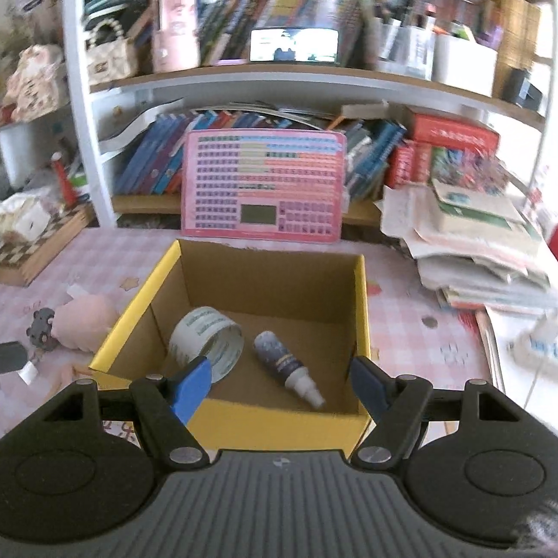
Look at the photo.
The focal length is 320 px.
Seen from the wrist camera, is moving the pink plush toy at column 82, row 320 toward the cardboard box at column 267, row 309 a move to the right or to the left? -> right
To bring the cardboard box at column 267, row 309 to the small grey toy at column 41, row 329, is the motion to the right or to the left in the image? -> left
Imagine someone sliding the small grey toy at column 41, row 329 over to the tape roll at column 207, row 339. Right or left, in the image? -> right
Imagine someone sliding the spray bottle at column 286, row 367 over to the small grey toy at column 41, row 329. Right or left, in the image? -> left
